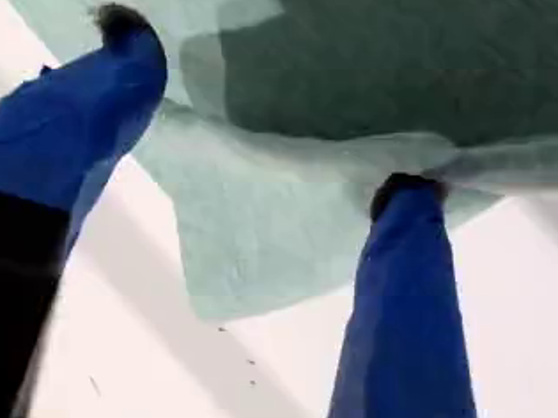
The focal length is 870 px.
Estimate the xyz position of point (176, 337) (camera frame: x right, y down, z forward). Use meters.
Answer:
(-0.034, 0.043, 0.295)

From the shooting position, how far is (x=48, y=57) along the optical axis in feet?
0.834

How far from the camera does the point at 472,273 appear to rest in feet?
0.714

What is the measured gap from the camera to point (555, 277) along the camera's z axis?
205mm

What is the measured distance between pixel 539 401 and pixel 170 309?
0.403 ft

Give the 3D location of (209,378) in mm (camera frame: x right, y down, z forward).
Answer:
(-23, 58, 298)

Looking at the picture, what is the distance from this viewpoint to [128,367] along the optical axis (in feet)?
1.039

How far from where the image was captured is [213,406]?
305 millimetres

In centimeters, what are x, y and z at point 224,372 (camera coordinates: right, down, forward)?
(-1.8, 5.5, 29.2)

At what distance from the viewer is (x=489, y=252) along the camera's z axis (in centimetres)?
21.1

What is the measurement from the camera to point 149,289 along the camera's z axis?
0.946ft

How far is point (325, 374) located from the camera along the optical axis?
26.8 cm

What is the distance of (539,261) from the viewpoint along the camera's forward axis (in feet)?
0.674
